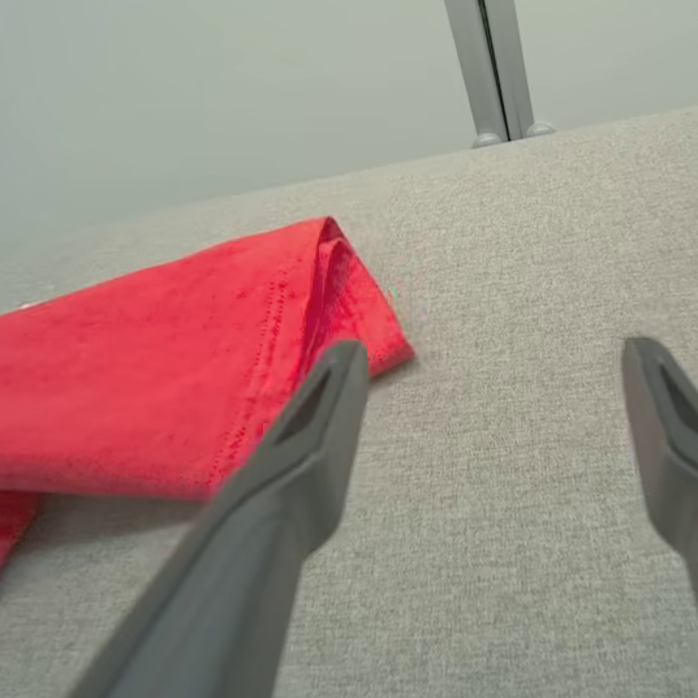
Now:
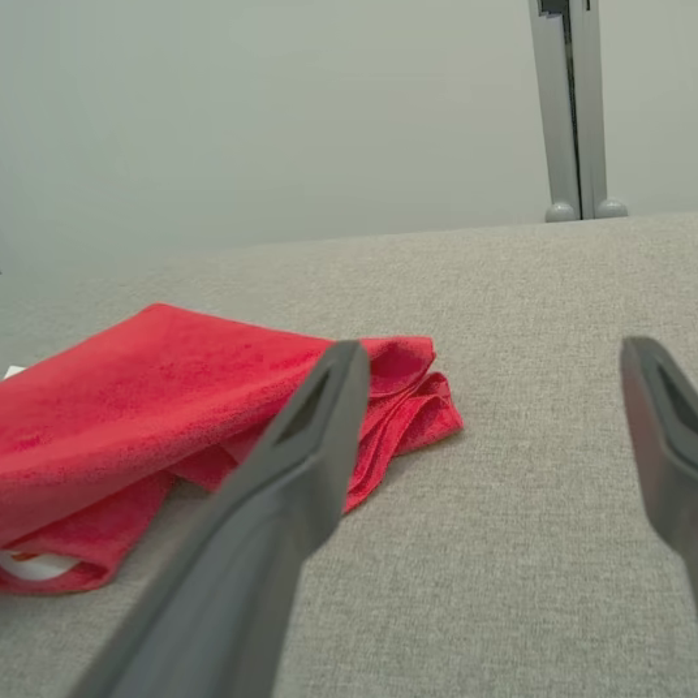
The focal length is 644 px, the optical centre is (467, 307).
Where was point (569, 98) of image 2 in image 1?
[482, 18]
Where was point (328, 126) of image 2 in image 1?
[228, 77]
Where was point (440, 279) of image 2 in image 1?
[351, 220]
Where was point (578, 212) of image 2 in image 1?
[505, 140]
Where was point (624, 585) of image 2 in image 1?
[564, 526]
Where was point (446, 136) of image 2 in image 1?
[356, 73]
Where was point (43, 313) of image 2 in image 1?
out of view
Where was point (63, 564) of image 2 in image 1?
out of view
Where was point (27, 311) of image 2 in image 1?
out of view
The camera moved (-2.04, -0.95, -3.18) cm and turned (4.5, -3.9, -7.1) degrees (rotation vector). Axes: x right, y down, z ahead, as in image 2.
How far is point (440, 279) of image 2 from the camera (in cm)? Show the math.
Match in image 1: (351, 220)
Lens distortion: small
With the camera's turn undone = (351, 220) rotated by (-4.5, 3.9, 7.1) degrees = (405, 261)
Disparity in x = 405 - 440 = -35 px
Pixels from centre = 405 - 467 = -62 px
Depth = (focal length * move right - pixels from centre * move ahead) / disparity = (644 * (-2.04) - (-62) * (-3.18)) / (-35) = (-1313.76 - 197.16) / (-35) = -1510.92 / (-35) = 43.2 cm
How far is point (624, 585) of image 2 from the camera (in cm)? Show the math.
Match in image 1: (564, 526)
Lens distortion: small
With the camera's turn undone = (564, 526) rotated by (-4.5, 3.9, 7.1) degrees = (581, 601)
Disparity in x = 581 - 624 = -43 px
Pixels from centre = 581 - 467 = 114 px
Depth = (focal length * move right - pixels from centre * move ahead) / disparity = (644 * (-2.04) - 114 * (-3.18)) / (-43) = (-1313.76 - (-362.52)) / (-43) = -951.24 / (-43) = 22.1 cm
